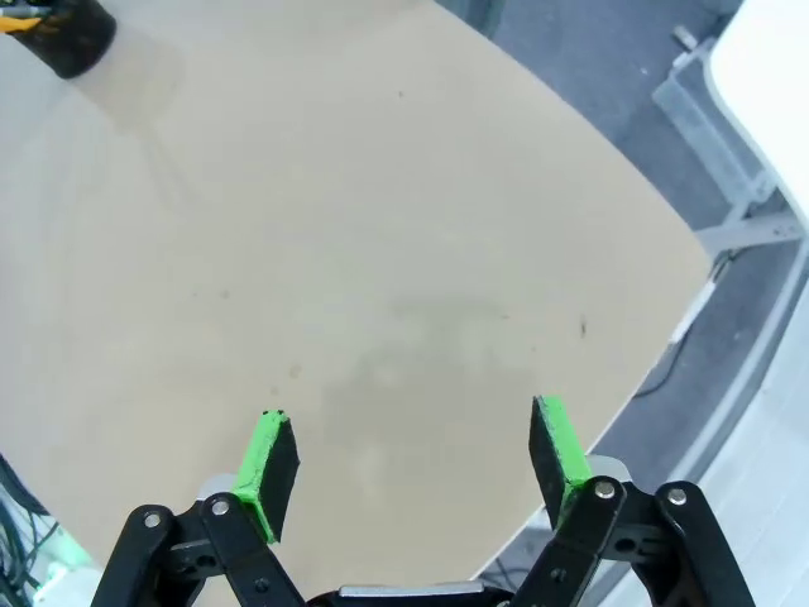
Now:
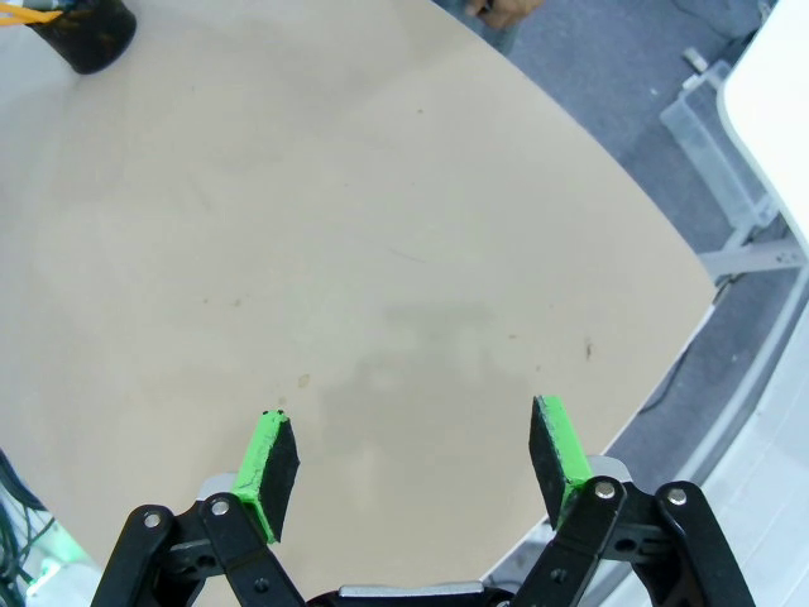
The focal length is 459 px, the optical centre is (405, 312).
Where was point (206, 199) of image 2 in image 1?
[191, 194]
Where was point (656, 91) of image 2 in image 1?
[647, 71]
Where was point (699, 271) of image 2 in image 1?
[696, 248]
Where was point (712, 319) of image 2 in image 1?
[713, 297]
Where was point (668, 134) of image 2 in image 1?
[660, 114]
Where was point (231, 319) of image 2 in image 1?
[221, 313]
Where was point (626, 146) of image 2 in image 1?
[619, 126]
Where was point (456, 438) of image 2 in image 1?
[452, 423]
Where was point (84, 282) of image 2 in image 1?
[74, 284]
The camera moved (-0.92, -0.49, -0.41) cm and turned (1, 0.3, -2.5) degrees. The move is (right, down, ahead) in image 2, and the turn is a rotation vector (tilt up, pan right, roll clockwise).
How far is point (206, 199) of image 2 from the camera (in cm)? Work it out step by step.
Match in image 1: (191, 194)
Lens distortion: too large to triangulate
Depth by eye ≈ 33.2 cm
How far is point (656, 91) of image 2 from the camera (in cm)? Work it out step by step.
Match in image 1: (647, 71)
Lens distortion: too large to triangulate
Depth by eye ≈ 128.7 cm
